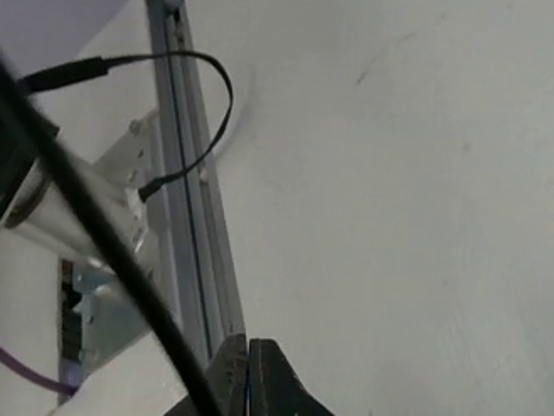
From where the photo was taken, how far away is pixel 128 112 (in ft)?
1.770

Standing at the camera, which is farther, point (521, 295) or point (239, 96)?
point (239, 96)

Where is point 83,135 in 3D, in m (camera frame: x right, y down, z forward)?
(-0.170, -0.063, 0.580)

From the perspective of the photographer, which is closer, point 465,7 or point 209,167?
point 465,7

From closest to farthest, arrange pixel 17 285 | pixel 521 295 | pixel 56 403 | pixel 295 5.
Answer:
pixel 521 295 → pixel 56 403 → pixel 295 5 → pixel 17 285

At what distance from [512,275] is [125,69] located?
413mm

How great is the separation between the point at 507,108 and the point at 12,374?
15.60 inches

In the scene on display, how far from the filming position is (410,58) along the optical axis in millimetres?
372

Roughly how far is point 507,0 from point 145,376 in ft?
0.935

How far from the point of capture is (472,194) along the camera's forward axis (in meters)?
0.302

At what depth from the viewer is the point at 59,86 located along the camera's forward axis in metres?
0.401

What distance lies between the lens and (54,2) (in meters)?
0.637

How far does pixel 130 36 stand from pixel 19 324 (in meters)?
0.278

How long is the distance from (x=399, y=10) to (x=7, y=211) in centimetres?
25.5

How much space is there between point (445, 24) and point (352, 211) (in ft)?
0.377

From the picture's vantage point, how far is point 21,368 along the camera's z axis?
1.505 ft

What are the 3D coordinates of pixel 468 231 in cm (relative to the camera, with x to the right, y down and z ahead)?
(8.4, 1.1, 29.2)

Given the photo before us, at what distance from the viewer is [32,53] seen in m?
0.670

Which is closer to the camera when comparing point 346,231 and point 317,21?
point 346,231

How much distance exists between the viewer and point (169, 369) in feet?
1.227

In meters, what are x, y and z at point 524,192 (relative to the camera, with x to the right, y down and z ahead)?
(0.105, -0.006, 0.284)

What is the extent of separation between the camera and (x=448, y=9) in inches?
14.56

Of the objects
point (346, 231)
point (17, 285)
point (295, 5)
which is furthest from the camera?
point (17, 285)
